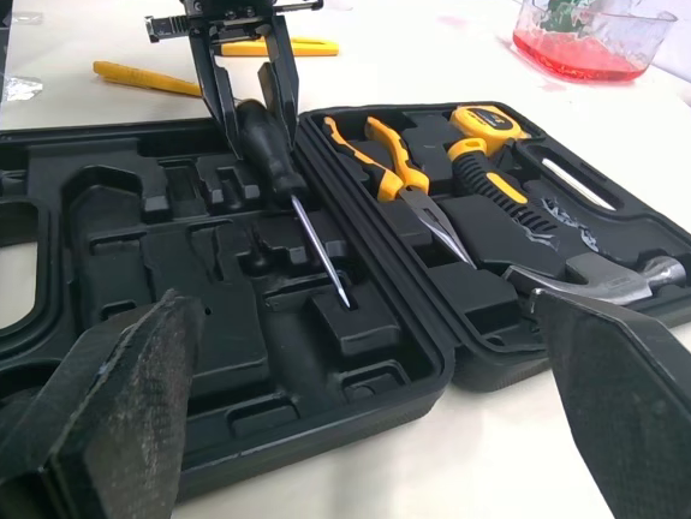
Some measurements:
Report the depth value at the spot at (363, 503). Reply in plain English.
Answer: Roughly 16.9 centimeters.
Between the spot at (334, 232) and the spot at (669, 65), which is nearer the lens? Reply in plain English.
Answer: Closer: the spot at (334, 232)
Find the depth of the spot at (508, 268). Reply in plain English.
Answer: 24.2 centimeters or so.
